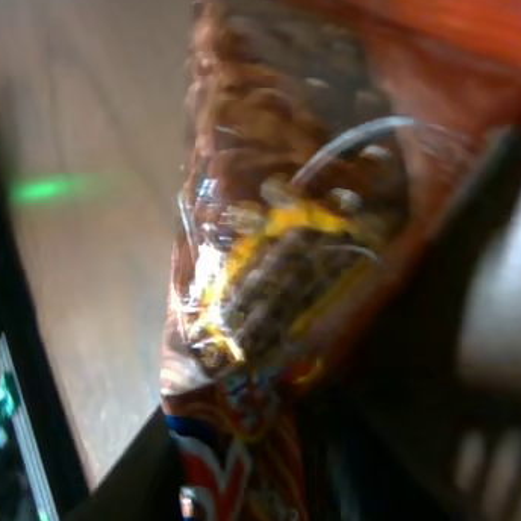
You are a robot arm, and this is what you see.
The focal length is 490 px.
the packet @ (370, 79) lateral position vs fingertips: 0.8 inches right
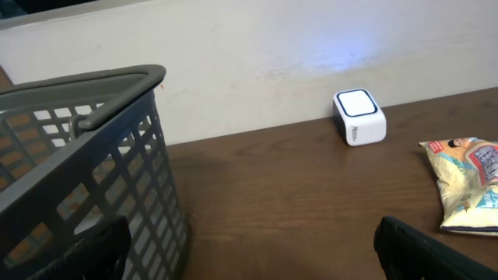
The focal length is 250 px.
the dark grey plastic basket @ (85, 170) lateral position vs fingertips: 4.6 inches left
